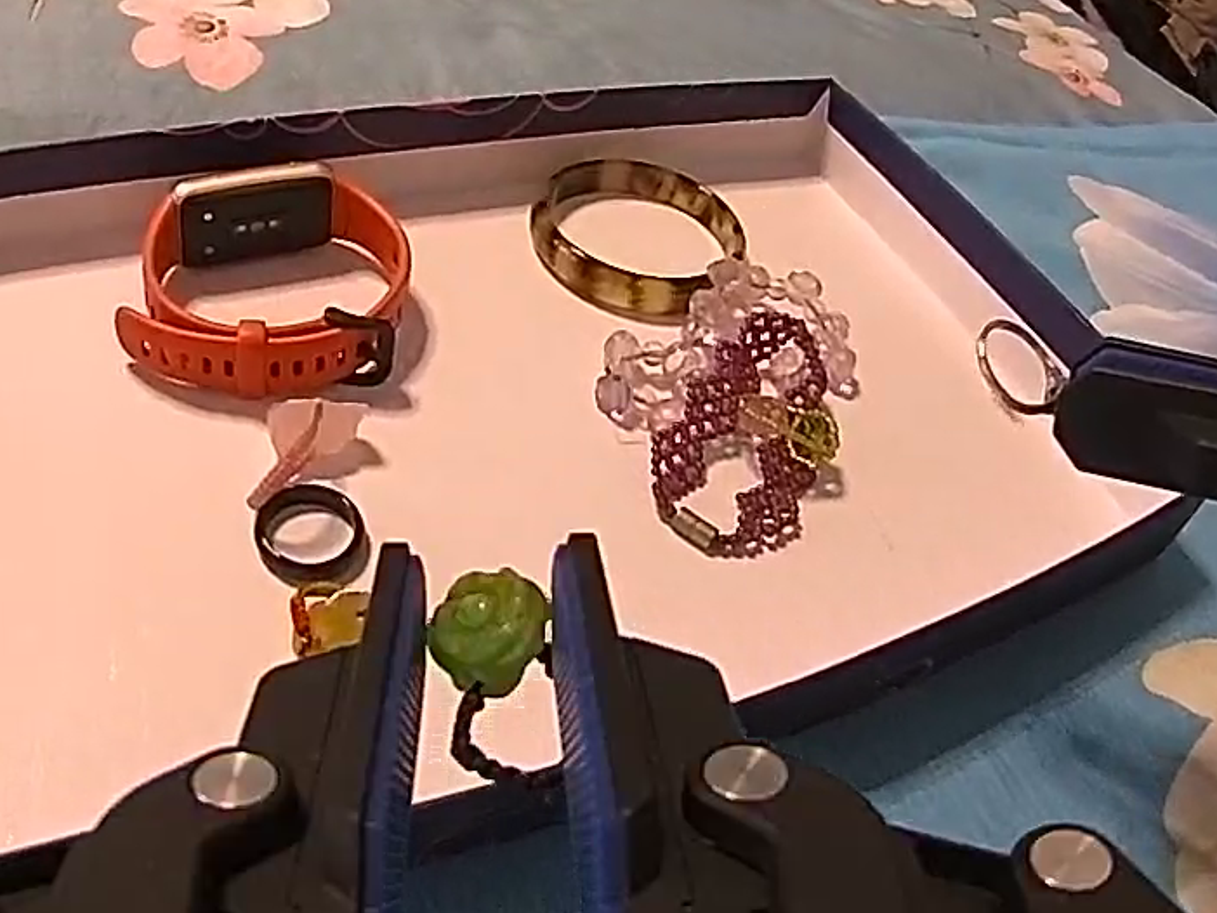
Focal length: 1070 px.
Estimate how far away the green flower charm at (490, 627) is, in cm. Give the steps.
Real span ~ 1.5 cm
Edges: (454, 682), (523, 578)
Apparent span = sqrt((523 - 454)**2 + (682 - 578)**2) = 125 px
Depth = focal length * real span / apparent span = 1070 * 1.5 / 125 = 12.8 cm
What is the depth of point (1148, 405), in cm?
14.8
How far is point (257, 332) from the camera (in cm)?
22.8
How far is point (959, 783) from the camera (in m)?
0.18
